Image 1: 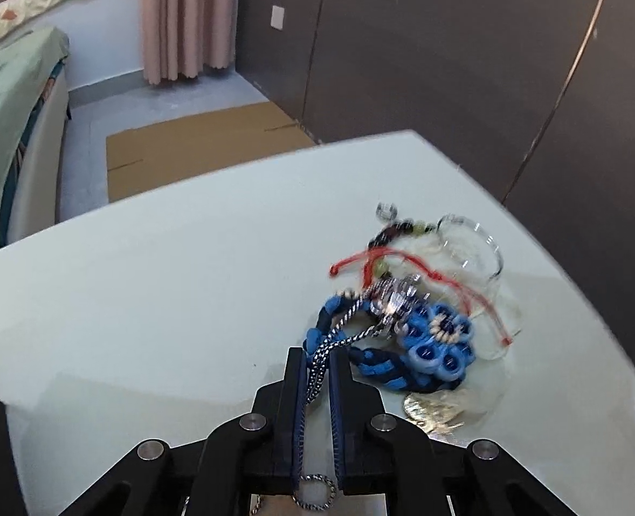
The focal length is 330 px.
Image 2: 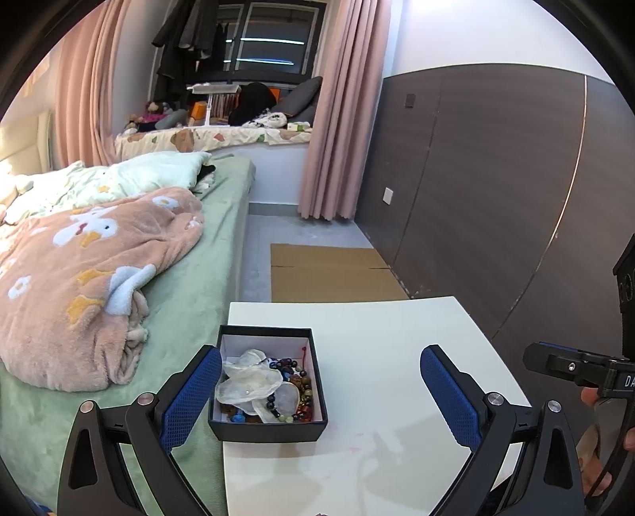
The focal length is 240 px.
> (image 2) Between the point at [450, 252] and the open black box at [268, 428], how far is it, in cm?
94.9
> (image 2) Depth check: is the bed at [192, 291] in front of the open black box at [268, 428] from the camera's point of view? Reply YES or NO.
NO.
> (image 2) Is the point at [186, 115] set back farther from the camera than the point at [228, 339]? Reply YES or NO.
YES.
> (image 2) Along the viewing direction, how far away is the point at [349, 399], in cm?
26.1
